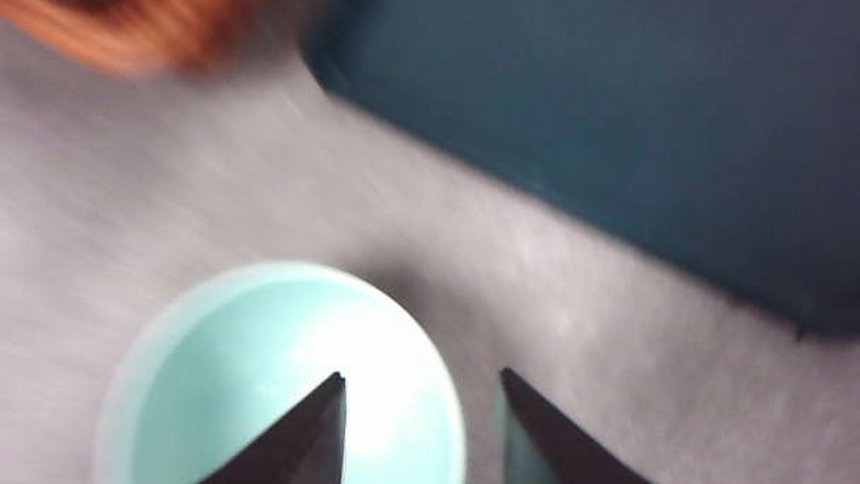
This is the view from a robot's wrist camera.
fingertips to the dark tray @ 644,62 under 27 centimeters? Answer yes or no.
yes
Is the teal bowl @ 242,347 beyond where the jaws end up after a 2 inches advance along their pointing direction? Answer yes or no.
yes
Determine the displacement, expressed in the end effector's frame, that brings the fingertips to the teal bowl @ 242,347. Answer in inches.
The gripper should go 2.7 inches to the left, 2.1 inches down and 4.3 inches forward.
